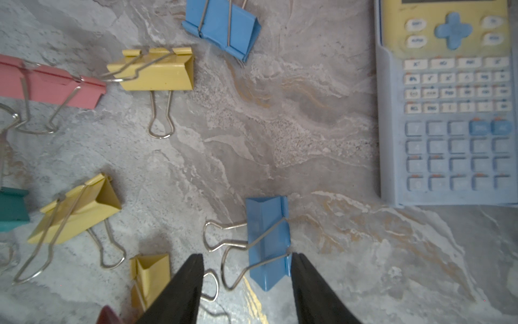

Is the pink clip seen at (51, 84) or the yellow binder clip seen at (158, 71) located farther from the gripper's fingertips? The pink clip.
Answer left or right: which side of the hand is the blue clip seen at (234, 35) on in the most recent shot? Left.
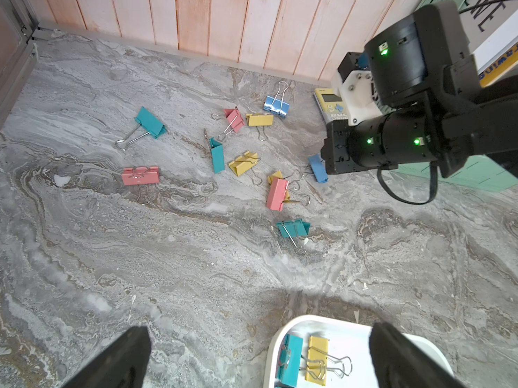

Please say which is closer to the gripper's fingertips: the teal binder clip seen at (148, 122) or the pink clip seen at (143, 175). The pink clip.
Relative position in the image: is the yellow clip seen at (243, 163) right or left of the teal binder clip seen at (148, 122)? Right.
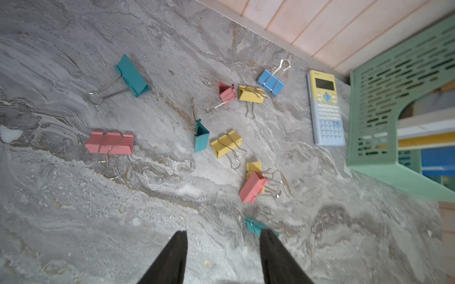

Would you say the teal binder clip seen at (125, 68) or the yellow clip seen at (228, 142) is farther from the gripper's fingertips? The teal binder clip.
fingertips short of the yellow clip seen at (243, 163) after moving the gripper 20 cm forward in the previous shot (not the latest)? Yes.
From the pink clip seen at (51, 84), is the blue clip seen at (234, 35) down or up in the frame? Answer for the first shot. Up.
